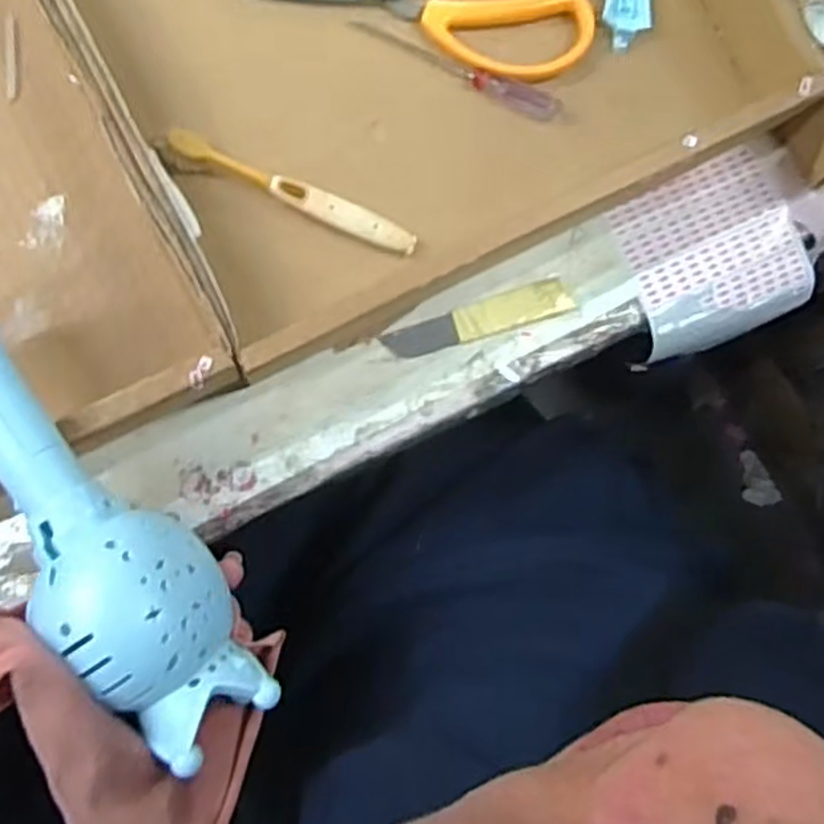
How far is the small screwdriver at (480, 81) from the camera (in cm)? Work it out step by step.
Edges: (350, 25), (561, 113)
Actual size across the line of sight: about 12.5 cm
Apparent size = sqrt((561 - 350)^2 + (113 - 25)^2) = 229 px
Focal length: about 820 px
Depth = focal length * actual size / apparent size = 820 * 12.5 / 229 = 44.8 cm
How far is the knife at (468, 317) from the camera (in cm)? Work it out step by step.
Edges: (386, 349), (568, 292)
Actual size across the line of sight: about 10.4 cm
Apparent size = sqrt((568 - 386)^2 + (349 - 292)^2) = 191 px
Depth = focal length * actual size / apparent size = 820 * 10.4 / 191 = 44.6 cm
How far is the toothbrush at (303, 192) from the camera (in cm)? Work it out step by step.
Edges: (165, 138), (417, 247)
Actual size across the line of sight: about 14.3 cm
Apparent size = sqrt((417 - 165)^2 + (247 - 138)^2) = 275 px
Depth = focal length * actual size / apparent size = 820 * 14.3 / 275 = 42.6 cm
